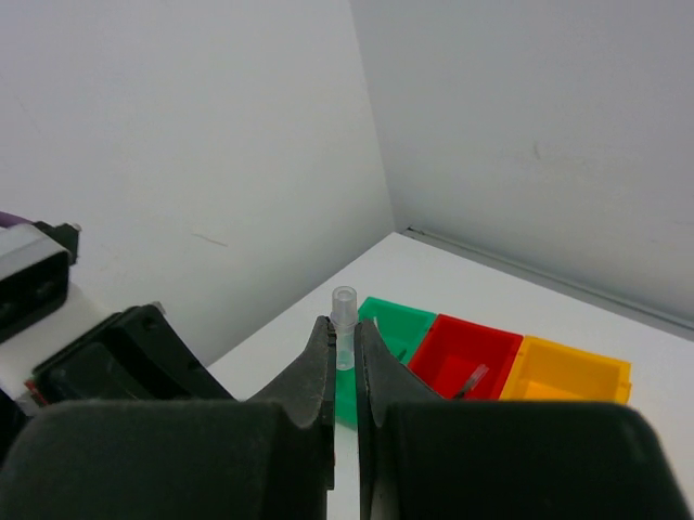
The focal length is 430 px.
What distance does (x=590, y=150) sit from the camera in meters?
0.622

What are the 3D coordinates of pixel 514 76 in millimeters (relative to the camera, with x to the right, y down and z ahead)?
(249, -287, 650)

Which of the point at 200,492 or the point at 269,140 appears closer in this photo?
the point at 200,492

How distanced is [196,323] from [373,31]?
2.152 feet

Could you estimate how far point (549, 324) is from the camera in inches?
25.98

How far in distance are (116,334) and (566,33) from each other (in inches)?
25.13

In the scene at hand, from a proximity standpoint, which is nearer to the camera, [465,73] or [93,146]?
[93,146]

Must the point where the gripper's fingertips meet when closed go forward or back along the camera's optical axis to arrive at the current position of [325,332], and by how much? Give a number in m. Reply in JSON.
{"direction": "back", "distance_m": 0.021}

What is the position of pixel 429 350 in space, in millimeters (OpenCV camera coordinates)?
(106, 120, 585)

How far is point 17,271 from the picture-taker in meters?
0.169

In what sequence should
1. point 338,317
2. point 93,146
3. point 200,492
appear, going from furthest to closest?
1. point 93,146
2. point 338,317
3. point 200,492

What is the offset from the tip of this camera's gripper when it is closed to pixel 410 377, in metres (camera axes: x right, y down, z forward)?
(0.015, 0.002, -0.056)

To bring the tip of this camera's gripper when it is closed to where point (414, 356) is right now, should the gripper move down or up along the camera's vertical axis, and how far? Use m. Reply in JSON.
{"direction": "down", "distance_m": 0.100}

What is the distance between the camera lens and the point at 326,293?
2.777 ft

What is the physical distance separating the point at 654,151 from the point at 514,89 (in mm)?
218

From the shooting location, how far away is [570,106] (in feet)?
2.004

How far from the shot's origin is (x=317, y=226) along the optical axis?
936 mm

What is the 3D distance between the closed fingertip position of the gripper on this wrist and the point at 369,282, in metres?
0.696

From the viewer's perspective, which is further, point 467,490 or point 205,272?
point 205,272

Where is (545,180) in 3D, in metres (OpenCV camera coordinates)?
(0.321, -0.137, 0.703)

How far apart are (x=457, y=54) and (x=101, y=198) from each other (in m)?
0.614

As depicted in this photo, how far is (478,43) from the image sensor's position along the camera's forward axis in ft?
2.186

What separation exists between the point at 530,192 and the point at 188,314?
66.2 cm

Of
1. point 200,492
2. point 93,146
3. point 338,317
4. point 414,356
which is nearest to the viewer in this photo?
point 200,492

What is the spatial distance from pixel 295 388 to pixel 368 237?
0.971m

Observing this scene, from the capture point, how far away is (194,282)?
79.0 cm

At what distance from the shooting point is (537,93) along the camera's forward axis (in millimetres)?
638
